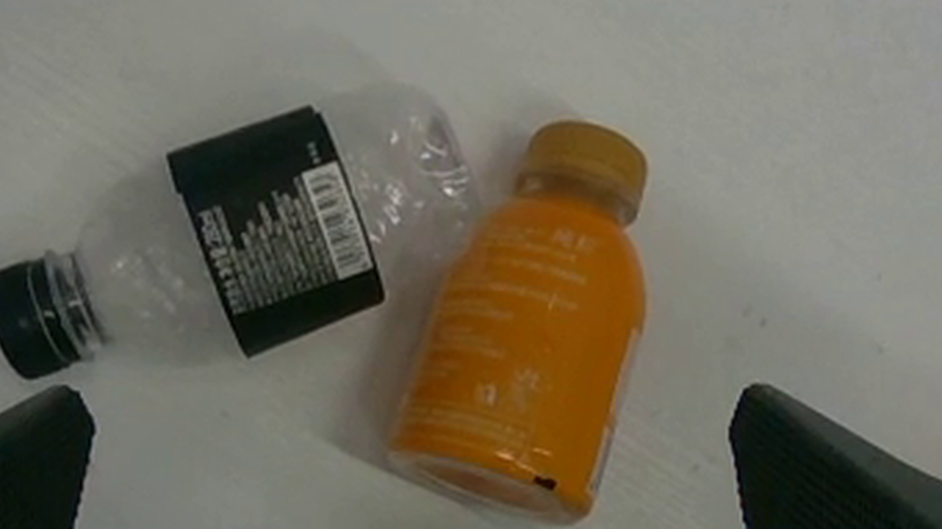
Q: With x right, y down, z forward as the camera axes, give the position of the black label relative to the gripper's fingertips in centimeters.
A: (-4.1, -4.8, 13.3)
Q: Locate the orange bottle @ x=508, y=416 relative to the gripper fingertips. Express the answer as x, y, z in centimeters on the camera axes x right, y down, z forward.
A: (2.3, 1.0, 14.6)
